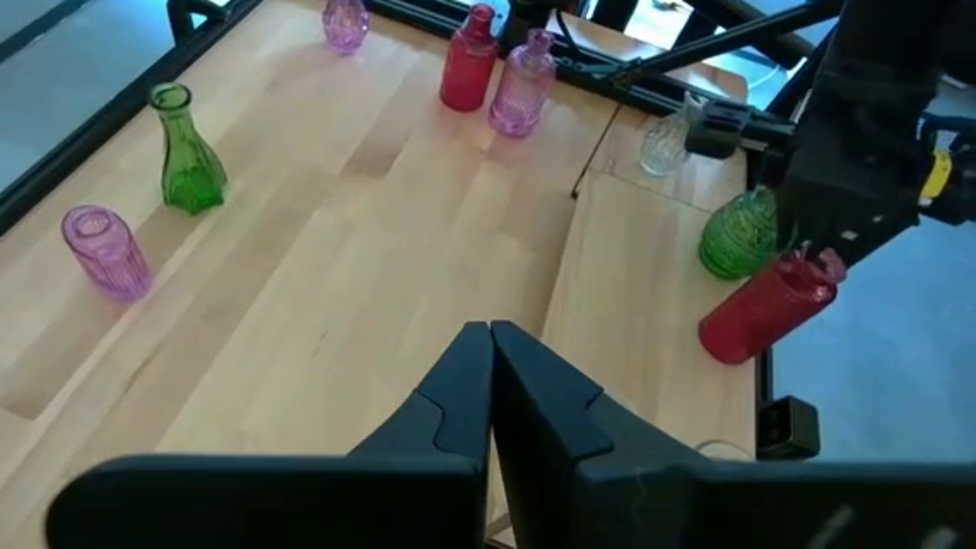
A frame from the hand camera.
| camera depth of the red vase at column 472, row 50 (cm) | 66.1 |
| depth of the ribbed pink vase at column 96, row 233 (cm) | 44.4 |
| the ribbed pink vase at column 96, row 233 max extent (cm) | 9.1 |
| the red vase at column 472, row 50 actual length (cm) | 12.8 |
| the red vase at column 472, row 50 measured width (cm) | 5.6 |
